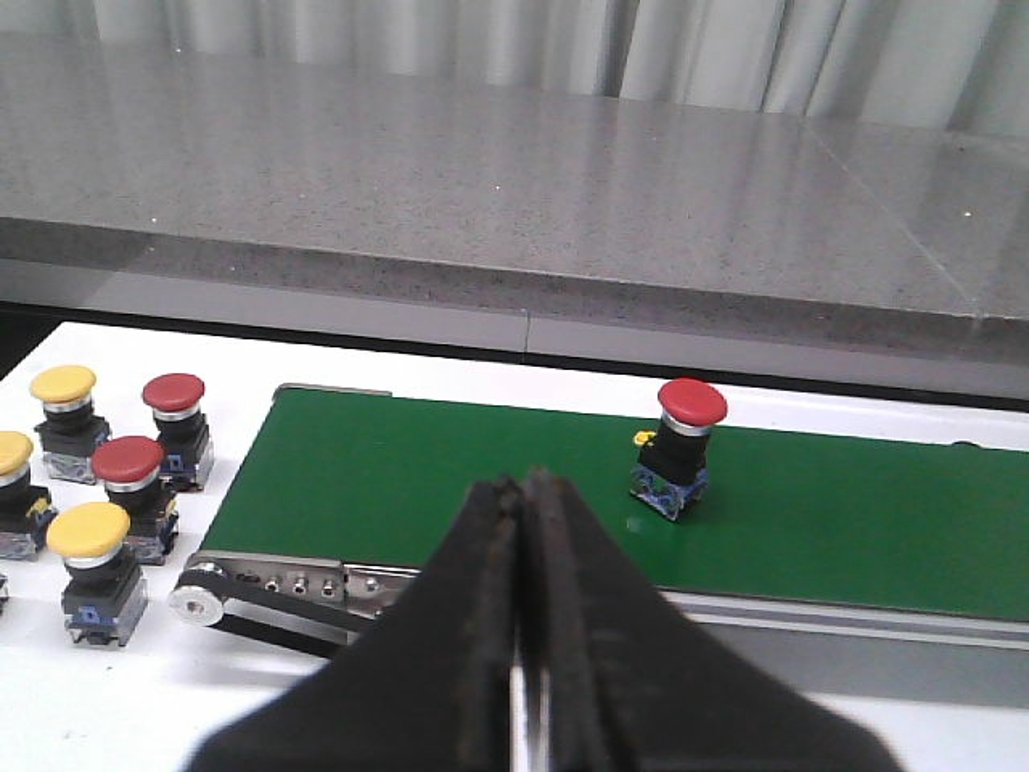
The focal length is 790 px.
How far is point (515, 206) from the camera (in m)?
0.775
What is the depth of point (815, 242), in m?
0.762
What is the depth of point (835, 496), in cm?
48.4
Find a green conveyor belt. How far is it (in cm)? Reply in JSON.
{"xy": [359, 478], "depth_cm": 46.4}
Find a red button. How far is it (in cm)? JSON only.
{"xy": [695, 402], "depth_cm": 42.5}
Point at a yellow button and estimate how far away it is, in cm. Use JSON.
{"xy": [90, 529], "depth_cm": 40.5}
